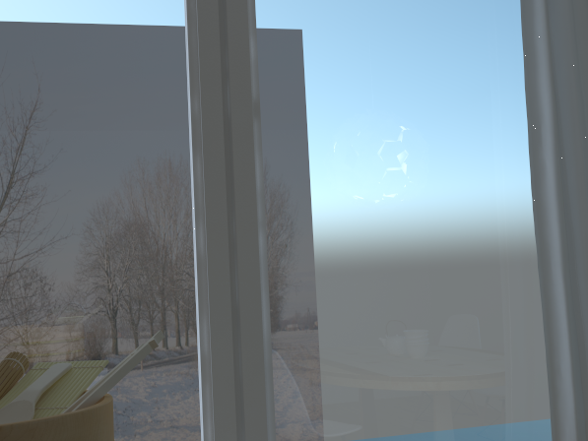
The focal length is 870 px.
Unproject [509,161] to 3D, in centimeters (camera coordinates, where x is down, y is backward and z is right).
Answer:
(-19, -283, 71)

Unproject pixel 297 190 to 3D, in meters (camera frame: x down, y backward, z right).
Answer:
(-0.09, -2.65, 0.01)

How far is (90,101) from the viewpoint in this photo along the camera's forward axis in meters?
2.52

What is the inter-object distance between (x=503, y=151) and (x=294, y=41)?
30.5 inches

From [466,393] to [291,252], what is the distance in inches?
28.0

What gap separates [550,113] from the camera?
2.70 metres

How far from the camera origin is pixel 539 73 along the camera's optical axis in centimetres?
273

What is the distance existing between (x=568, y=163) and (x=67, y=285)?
5.14 feet

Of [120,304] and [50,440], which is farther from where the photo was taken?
[120,304]

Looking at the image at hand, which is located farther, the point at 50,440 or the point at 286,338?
the point at 286,338

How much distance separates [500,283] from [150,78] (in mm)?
1271

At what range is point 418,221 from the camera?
108 inches

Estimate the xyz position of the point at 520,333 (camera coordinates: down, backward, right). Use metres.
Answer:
(0.36, -2.79, 0.73)

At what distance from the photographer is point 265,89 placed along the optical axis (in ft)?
8.69

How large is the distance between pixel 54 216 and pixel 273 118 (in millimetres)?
701

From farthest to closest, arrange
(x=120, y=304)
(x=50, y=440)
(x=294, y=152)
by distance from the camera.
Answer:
(x=294, y=152) > (x=120, y=304) > (x=50, y=440)

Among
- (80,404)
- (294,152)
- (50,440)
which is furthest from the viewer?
(294,152)

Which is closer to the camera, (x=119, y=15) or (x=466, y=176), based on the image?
(x=119, y=15)

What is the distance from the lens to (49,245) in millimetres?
2459

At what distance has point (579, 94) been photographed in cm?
270

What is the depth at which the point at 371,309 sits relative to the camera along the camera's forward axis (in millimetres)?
2677

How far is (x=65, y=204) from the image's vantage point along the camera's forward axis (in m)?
2.48

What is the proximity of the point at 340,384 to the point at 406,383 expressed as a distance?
0.69ft
